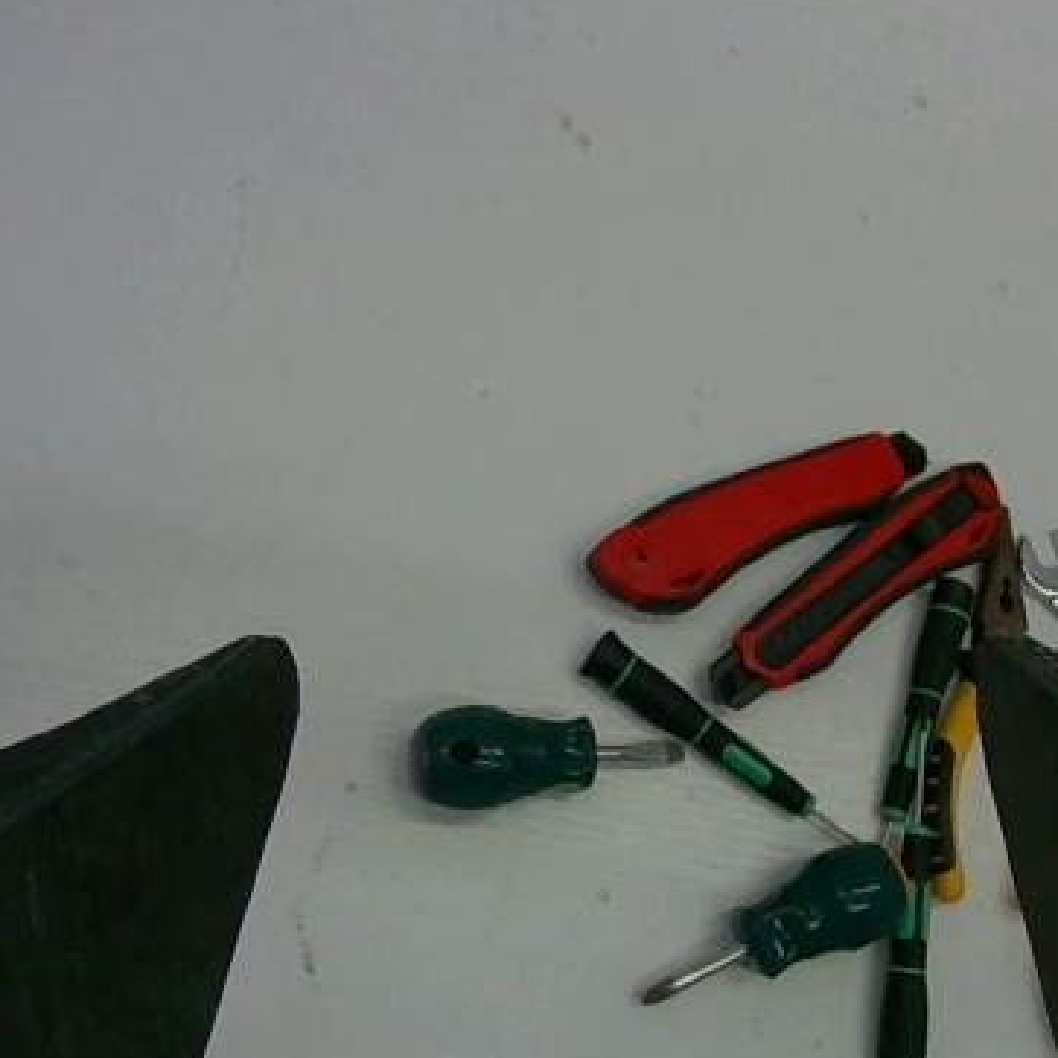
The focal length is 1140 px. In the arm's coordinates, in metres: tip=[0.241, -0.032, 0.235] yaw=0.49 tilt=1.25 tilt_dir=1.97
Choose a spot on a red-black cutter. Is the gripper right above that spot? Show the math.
Red-black cutter: pixel (934, 531)
Where the gripper would land: (443, 839)
Error right in the image: about 0.182 m
Error up in the image: about 0.123 m
Image right, in the arm's axes = (cos(yaw), sin(yaw)) = (cos(0.49), sin(0.49)) = (0.882, 0.471)
Image up, in the arm's axes = (-sin(yaw), cos(yaw)) = (-0.471, 0.882)
Move = error right * image right + error up * image up = 0.182 * (0.882, 0.471) + 0.123 * (-0.471, 0.882) = (0.103, 0.194) m
Target = tip + move = (0.241, -0.032) + (0.103, 0.194) = (0.344, 0.162) m
Distance to move = sqrt(0.103^2 + 0.194^2) = 0.220 m
Lined up (within 0.02 m)? 0.220 >= 0.02, so no
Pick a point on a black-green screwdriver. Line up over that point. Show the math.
Black-green screwdriver: pixel (616, 665)
Where the gripper would land: (443, 839)
Error right in the image: about 0.054 m
Error up in the image: about 0.059 m
Image right, in the arm's axes = (cos(yaw), sin(yaw)) = (cos(0.49), sin(0.49)) = (0.882, 0.471)
Image up, in the arm's axes = (-sin(yaw), cos(yaw)) = (-0.471, 0.882)
Move = error right * image right + error up * image up = 0.054 * (0.882, 0.471) + 0.059 * (-0.471, 0.882) = (0.020, 0.077) m
Target = tip + move = (0.241, -0.032) + (0.020, 0.077) = (0.261, 0.045) m
Distance to move = sqrt(0.020^2 + 0.077^2) = 0.080 m
Lined up before the move (within 0.02 m)? 0.080 >= 0.02, so no
